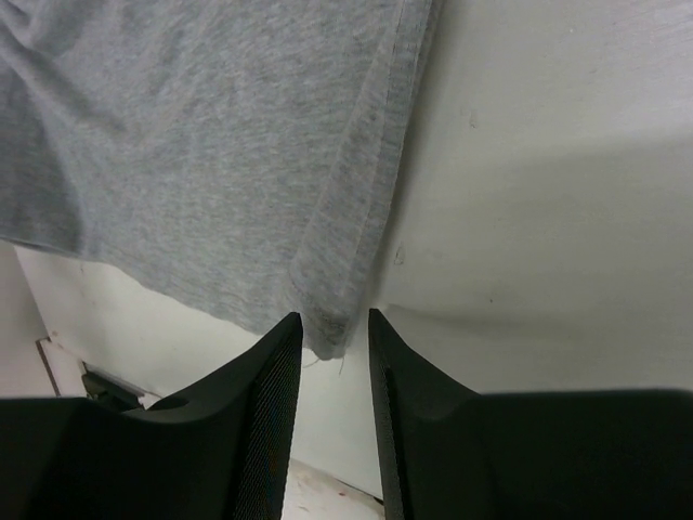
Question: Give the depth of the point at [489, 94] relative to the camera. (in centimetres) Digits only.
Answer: 10.9

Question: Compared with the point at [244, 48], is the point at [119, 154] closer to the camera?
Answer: no

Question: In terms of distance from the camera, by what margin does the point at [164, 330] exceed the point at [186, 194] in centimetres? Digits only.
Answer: 8.6

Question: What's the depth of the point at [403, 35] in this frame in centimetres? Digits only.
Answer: 11.3

